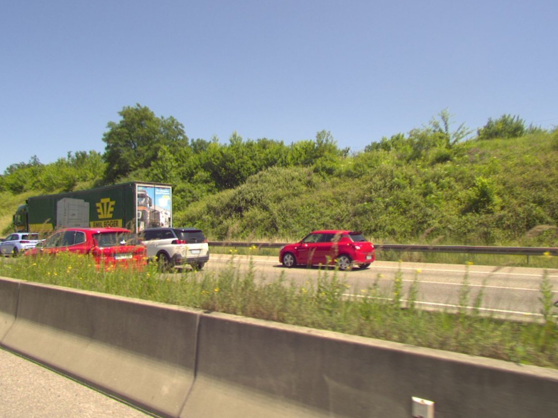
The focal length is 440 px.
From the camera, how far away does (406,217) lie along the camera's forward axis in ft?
86.1

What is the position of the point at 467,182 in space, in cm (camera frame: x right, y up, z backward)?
(1109, 150, -2701)

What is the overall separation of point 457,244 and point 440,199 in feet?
13.6

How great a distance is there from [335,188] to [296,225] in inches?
202

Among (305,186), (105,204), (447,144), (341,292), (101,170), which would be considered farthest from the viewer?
(101,170)

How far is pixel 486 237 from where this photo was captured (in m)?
22.2

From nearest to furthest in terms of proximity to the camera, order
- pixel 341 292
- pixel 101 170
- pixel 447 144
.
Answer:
pixel 341 292, pixel 447 144, pixel 101 170

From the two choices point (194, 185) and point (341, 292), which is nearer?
point (341, 292)

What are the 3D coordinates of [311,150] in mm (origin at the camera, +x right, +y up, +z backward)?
(2836, 5082, -40113)

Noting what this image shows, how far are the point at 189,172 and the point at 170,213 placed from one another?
20.4 meters

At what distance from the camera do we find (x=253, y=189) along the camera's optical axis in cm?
3514

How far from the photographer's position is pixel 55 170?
72875mm

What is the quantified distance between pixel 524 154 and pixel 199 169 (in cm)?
2772

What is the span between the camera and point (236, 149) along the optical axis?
41791 mm

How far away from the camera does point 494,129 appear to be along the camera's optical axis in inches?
1423

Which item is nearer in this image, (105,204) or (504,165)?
(105,204)

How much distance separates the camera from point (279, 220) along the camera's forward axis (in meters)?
30.9

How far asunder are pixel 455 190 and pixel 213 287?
18.6 meters

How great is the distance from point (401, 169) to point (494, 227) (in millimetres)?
11037

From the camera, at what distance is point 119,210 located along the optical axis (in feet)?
79.3

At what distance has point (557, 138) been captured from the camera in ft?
88.1

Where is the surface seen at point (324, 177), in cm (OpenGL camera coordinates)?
(356, 237, -3522)

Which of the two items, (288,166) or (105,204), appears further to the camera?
(288,166)
